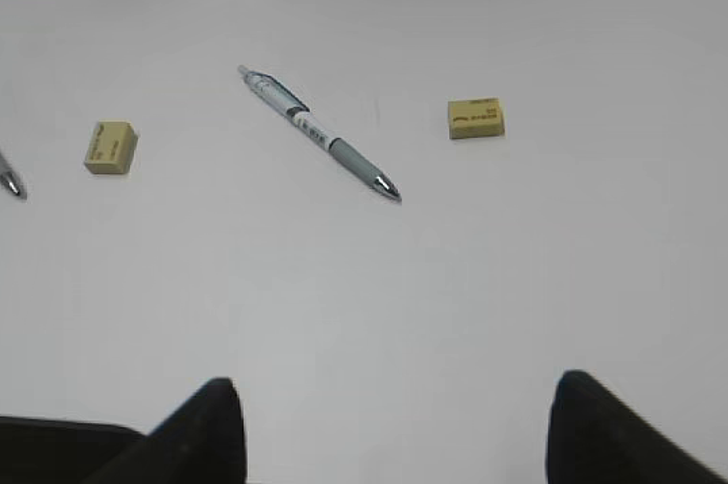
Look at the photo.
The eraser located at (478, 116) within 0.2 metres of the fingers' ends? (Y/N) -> N.
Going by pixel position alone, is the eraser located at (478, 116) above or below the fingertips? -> Above.
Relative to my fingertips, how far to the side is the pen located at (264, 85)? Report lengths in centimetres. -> Left 7.9 centimetres.
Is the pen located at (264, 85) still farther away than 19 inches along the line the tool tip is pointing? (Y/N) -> N.
